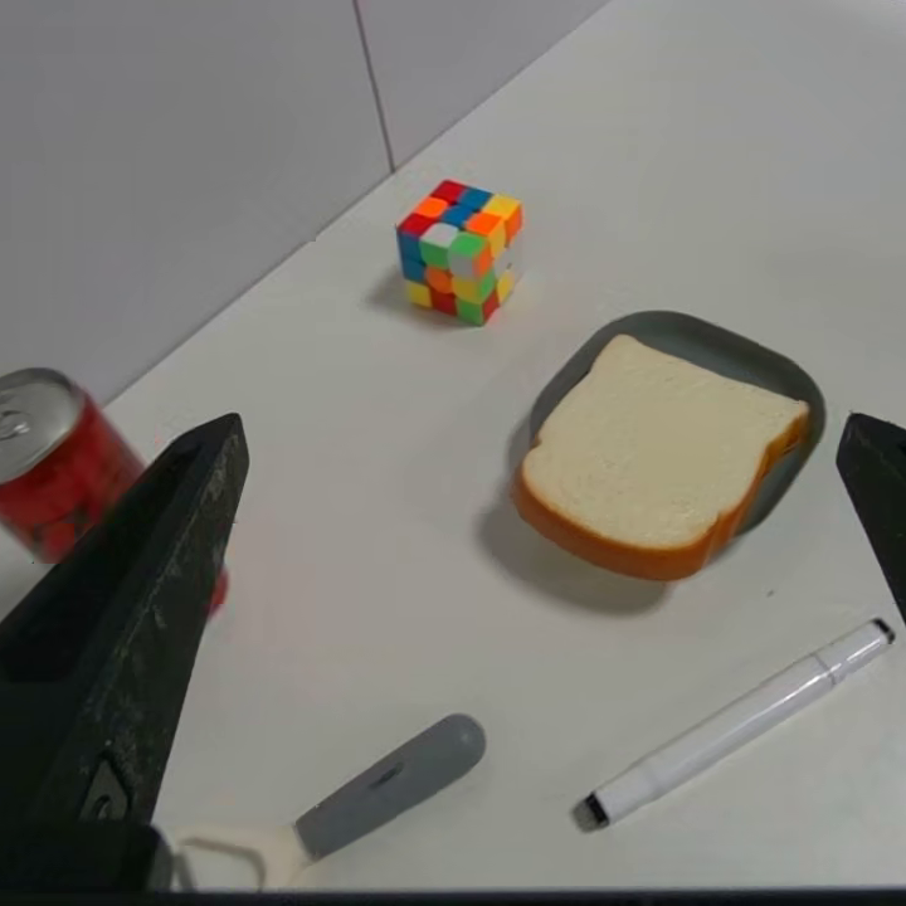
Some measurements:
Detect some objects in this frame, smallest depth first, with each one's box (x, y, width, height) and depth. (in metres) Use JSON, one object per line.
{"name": "gray handled utensil", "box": [175, 715, 311, 175], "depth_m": 0.334}
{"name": "white marker", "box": [581, 619, 314, 208], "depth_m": 0.338}
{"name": "bread slice", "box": [512, 335, 297, 245], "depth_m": 0.372}
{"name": "gray plate", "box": [530, 311, 295, 223], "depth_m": 0.435}
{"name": "rubik's cube", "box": [398, 180, 125, 146], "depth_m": 0.455}

